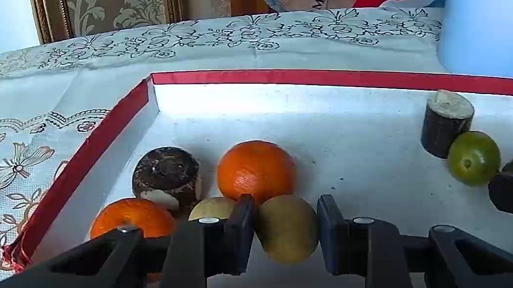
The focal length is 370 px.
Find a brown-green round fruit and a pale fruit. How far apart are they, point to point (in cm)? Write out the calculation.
Brown-green round fruit: at (289, 231), depth ≈ 13.1 cm
Pale fruit: at (210, 208), depth ≈ 16.9 cm
Offset across the image ≈ 3.7 cm
Depth offset = 16.9 − 13.1 = 3.8 cm
Straight-line distance = √(offset across the image² + depth offset²) = √(3.7² + 3.8²) = 5.3 cm
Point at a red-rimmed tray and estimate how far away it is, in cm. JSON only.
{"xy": [339, 79], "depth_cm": 27.9}
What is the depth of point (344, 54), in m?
0.398
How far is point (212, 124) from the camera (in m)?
0.277
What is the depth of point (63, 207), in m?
0.172
